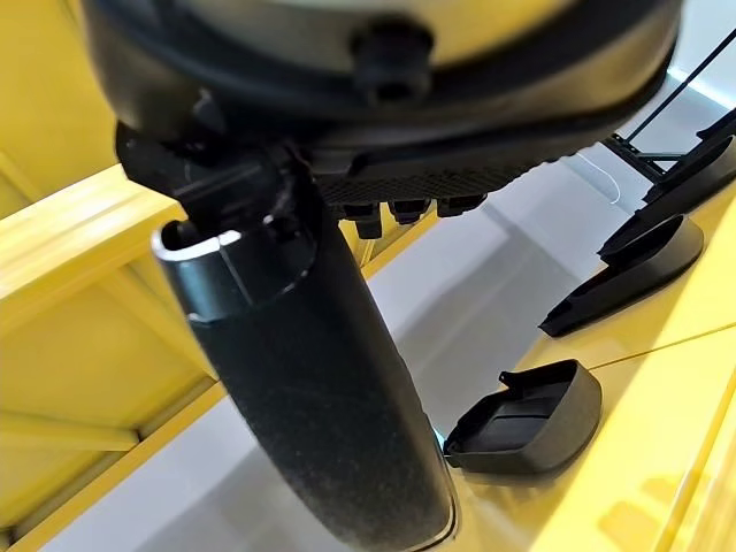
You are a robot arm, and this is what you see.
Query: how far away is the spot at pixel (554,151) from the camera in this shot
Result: approx. 6.1cm
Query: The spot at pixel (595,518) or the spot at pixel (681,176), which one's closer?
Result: the spot at pixel (595,518)
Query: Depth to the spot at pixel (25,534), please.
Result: approx. 46.7cm
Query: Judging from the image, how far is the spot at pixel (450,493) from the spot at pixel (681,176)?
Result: approx. 85.6cm
